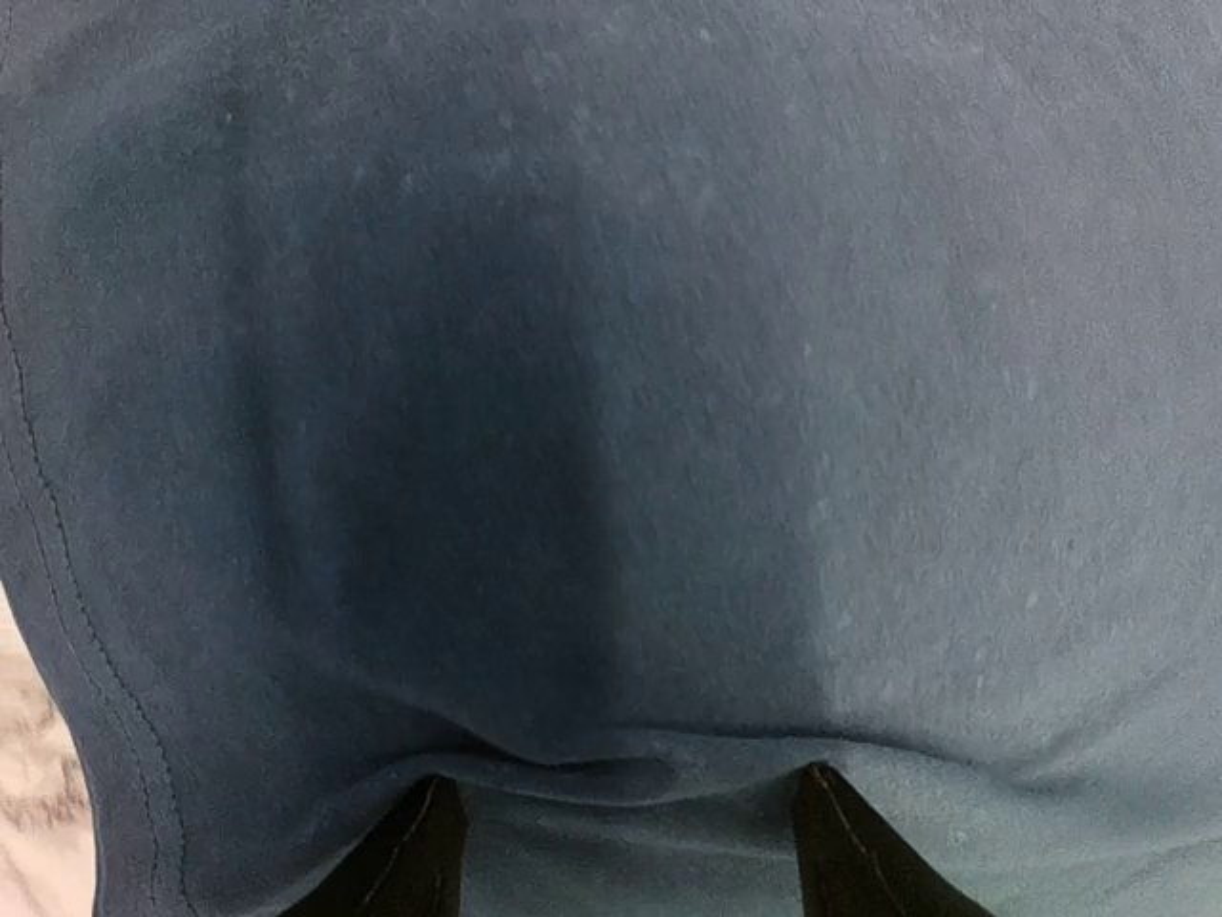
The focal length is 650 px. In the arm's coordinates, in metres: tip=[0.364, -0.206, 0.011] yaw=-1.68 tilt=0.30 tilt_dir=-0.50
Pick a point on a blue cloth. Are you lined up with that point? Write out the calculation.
Blue cloth: at (608, 415)
Going straight down, the gripper lands at: (628, 804)
Error right in the image ≈ -0.002 m
Error up in the image ≈ 0.060 m
Image right, in the arm's axes = (cos(yaw), sin(yaw)) = (cos(-1.68), sin(-1.68)) = (-0.109, -0.994)
Image up, in the arm's axes = (-sin(yaw), cos(yaw)) = (0.994, -0.109)
Move = error right · image right + error up · image up = -0.002 · (-0.109, -0.994) + 0.060 · (0.994, -0.109) = (0.060, -0.005) m
Target = tip + move = (0.364, -0.206) + (0.060, -0.005) = (0.424, -0.211) m
Length of the move = √(0.060² + (-0.005)²) = 0.060 m
Lined up (within 0.02 m)? 0.060 ≥ 0.02, so no
